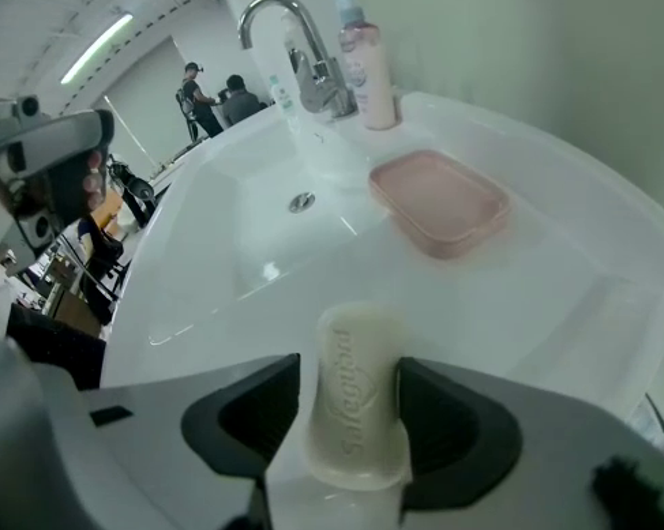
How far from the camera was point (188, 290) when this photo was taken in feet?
0.991

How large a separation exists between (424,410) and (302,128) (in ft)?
1.872

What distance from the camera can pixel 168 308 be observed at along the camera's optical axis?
26.1 centimetres

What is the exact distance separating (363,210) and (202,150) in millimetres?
673

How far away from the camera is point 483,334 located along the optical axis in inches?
3.84

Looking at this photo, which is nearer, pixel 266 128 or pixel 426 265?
pixel 426 265

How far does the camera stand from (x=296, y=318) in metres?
0.145

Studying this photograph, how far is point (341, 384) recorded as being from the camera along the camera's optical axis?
3.28 inches

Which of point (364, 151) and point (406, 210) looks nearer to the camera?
point (406, 210)

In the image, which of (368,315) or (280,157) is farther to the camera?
(280,157)

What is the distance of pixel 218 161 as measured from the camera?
21.98 inches

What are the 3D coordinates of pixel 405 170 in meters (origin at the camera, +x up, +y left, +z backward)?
(0.092, -0.071, -0.182)

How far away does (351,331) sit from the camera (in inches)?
3.76

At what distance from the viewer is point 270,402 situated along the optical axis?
0.236ft

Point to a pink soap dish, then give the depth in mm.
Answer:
(441, 202), 147 mm

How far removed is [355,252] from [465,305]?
9.0cm

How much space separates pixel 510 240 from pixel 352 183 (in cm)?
21.9

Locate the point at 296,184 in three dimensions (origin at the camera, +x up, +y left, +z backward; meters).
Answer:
(0.206, 0.093, -0.505)
